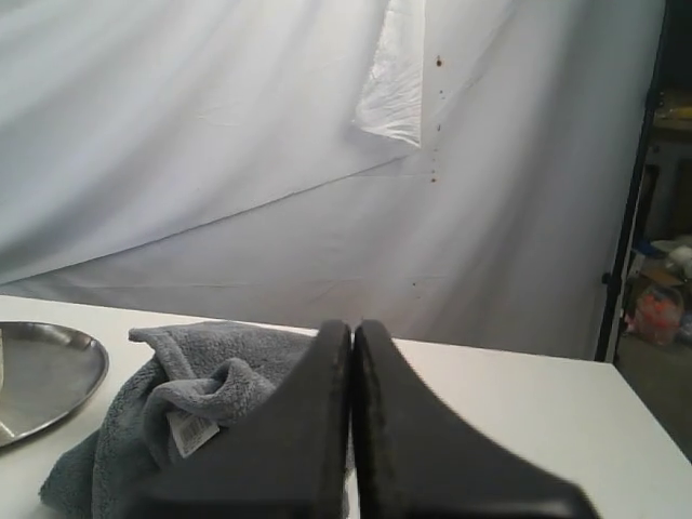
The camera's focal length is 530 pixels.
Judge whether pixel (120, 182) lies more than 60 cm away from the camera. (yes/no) Yes
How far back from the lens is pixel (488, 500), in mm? It's about 52 mm away.
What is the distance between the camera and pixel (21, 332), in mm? About 640 mm from the camera.
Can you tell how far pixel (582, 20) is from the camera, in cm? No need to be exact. 116 cm, roughly.
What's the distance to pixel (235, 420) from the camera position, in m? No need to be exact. It's roughly 0.37 m from the lens.
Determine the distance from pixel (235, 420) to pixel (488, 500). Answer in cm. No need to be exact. 34 cm
